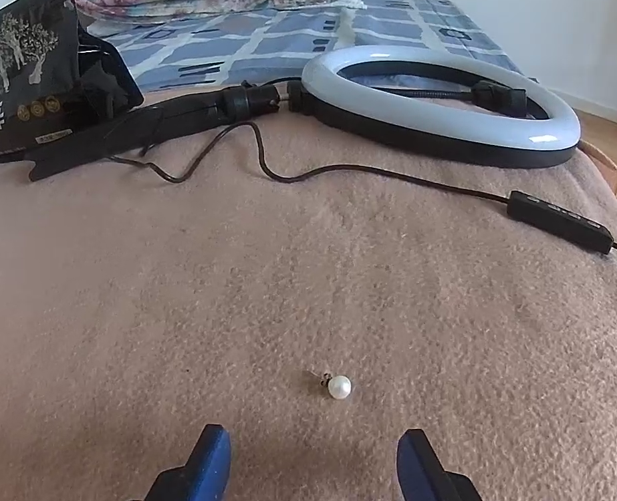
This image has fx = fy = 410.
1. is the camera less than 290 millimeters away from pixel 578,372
yes
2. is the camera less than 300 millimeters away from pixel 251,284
yes
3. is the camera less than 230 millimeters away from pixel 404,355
yes
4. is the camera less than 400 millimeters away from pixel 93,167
yes
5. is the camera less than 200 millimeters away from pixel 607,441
yes
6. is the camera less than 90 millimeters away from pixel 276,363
no
